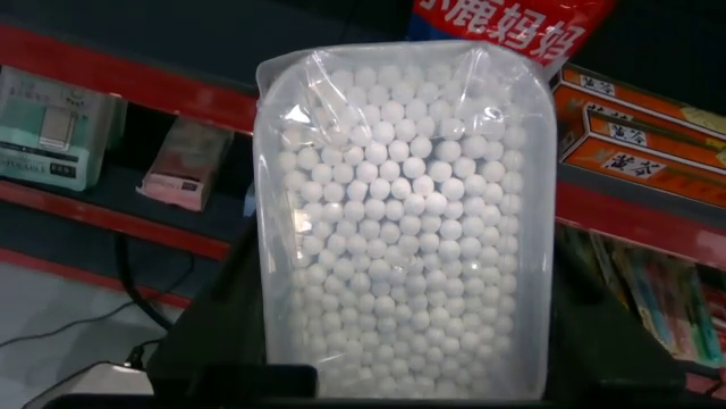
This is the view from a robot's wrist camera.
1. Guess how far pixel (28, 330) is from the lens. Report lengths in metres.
Close to 1.06 metres.
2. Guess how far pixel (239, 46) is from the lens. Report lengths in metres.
Close to 0.38 metres.
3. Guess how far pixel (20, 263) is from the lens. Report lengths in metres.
Close to 1.06 metres.
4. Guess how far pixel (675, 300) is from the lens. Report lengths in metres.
Close to 0.79 metres.
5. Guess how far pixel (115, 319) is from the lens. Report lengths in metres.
Close to 1.10 metres.
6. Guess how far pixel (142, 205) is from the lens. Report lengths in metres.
Close to 0.72 metres.
